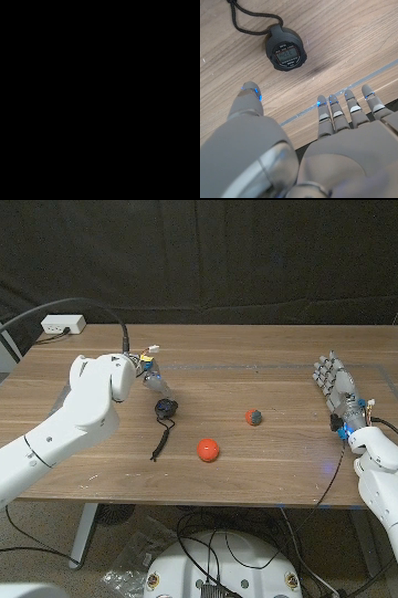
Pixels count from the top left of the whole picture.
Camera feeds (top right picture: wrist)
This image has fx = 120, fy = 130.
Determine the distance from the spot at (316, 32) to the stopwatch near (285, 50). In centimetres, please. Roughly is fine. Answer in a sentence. distance from the spot at (316, 32) to the stopwatch near (285, 50) is roughly 6 centimetres
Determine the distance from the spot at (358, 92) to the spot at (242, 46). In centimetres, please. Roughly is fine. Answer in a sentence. Between the spot at (358, 92) and the spot at (242, 46), the distance is 32 centimetres.
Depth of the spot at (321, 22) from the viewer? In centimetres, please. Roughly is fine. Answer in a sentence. The camera sees the spot at (321, 22) at a depth of 19 centimetres.
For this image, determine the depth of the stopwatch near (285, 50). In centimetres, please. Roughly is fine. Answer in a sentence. In this image, the depth of the stopwatch near (285, 50) is roughly 20 centimetres.
